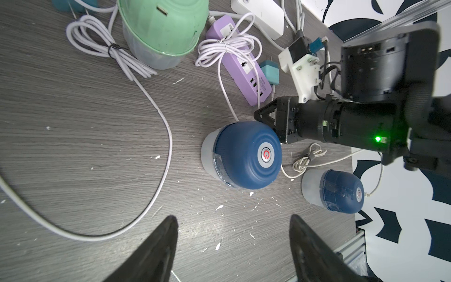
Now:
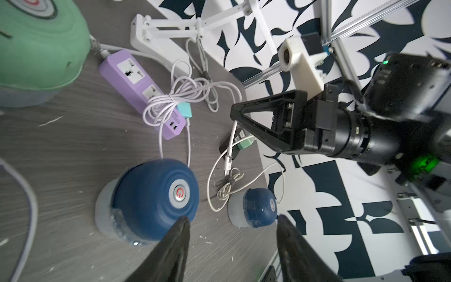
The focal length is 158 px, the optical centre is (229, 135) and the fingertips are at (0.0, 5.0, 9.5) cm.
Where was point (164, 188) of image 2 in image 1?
[254, 147]
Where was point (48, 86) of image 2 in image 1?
[180, 52]
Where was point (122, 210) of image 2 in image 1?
[221, 156]
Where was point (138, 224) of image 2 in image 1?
[231, 170]
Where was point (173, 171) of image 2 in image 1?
[263, 134]
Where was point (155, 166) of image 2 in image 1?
[248, 127]
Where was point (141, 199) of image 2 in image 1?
[236, 152]
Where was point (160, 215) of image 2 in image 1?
[249, 168]
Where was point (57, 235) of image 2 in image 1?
[181, 161]
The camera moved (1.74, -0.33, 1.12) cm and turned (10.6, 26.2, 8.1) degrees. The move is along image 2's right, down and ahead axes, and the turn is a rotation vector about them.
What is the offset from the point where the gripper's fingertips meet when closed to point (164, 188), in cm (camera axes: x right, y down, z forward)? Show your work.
In image 1: (254, 147)
Lens distortion: small
With the camera's turn undone = (254, 147) rotated by (-10.6, -26.2, -8.1) degrees = (184, 180)
Disparity in x = 184 − 164 = 20 px
Pixels from centre = 184 − 229 = -45 px
Depth = (focal length × move right − pixels from centre × move ahead) ÷ disparity = (158 × 1.74 − (-45) × 1.12) ÷ 20 = (274.92 − (-50.4)) ÷ 20 = 325.32 ÷ 20 = 16.3 cm
Right of the camera ≈ -6.7 cm
Down from the camera ≈ 5.1 cm
From the fingertips = (right, down, depth) − fingertips = (-6.7, 5.1, 16.3) − (0.0, 5.0, 9.5) = (-6.7, 0.1, 6.8) cm
Would the fingertips close on that exact spot? no
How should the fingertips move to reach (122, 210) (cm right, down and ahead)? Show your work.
In image 1: (221, 156)
Lens distortion: small
With the camera's turn undone = (221, 156) rotated by (-10.6, -26.2, -8.1) degrees = (145, 200)
Disparity in x = 145 − 122 = 23 px
Pixels from centre = 145 − 229 = -84 px
Depth = (focal length × move right − pixels from centre × move ahead) ÷ disparity = (158 × 1.74 − (-84) × 1.12) ÷ 23 = (274.92 − (-94.08)) ÷ 23 = 369 ÷ 23 = 16.0 cm
Right of the camera ≈ -10.8 cm
Down from the camera ≈ 7.1 cm
From the fingertips = (right, down, depth) − fingertips = (-10.8, 7.1, 16.0) − (0.0, 5.0, 9.5) = (-10.8, 2.1, 6.5) cm
Would the fingertips close on that exact spot? no
